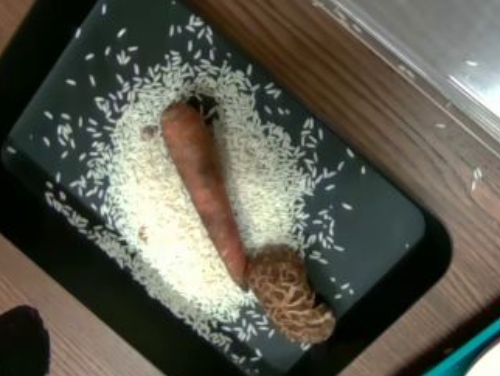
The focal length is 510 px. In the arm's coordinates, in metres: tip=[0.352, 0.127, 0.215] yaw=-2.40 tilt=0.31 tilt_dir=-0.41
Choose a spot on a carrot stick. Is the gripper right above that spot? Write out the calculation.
Carrot stick: pixel (188, 140)
Spot straight below the gripper: (334, 152)
Error right in the image ≈ -0.085 m
Error up in the image ≈ 0.008 m
Image right, in the arm's axes = (cos(yaw), sin(yaw)) = (cos(-2.40), sin(-2.40)) = (-0.737, -0.675)
Image up, in the arm's axes = (-sin(yaw), cos(yaw)) = (0.675, -0.737)
Move = error right * image right + error up * image up = -0.085 * (-0.737, -0.675) + 0.008 * (0.675, -0.737) = (0.068, 0.051) m
New position = tip + move = (0.352, 0.127) + (0.068, 0.051) = (0.420, 0.178) m
Length of the move = sqrt(0.068^2 + 0.051^2) = 0.085 m
Lined up (within 0.02 m)? 0.085 >= 0.02, so no
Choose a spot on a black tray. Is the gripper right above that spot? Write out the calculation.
Black tray: pixel (2, 165)
Spot straight below the gripper: (334, 152)
Error right in the image ≈ -0.228 m
Error up in the image ≈ -0.016 m
Image right, in the arm's axes = (cos(yaw), sin(yaw)) = (cos(-2.40), sin(-2.40)) = (-0.737, -0.675)
Image up, in the arm's axes = (-sin(yaw), cos(yaw)) = (0.675, -0.737)
Move = error right * image right + error up * image up = -0.228 * (-0.737, -0.675) + (-0.016) * (0.675, -0.737) = (0.157, 0.166) m
New position = tip + move = (0.352, 0.127) + (0.157, 0.166) = (0.509, 0.293) m
Length of the move = sqrt(0.157^2 + 0.166^2) = 0.228 m
Lined up (within 0.02 m)? 0.228 >= 0.02, so no
